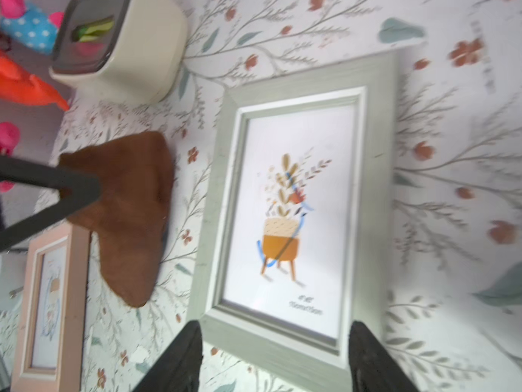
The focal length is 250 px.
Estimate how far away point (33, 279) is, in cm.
37.9
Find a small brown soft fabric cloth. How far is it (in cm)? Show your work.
Position in the image: (130, 163)
Opposite edges: (112, 140), (136, 307)
Apparent size = √((136 − 112)² + (307 − 140)²) = 169 px
Physical size ≈ 15.9 cm
Depth = focal length × physical size ÷ apparent size = 250 × 15.9 ÷ 169 = 23.5 cm
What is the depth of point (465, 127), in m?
0.15
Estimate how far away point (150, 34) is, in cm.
26.7
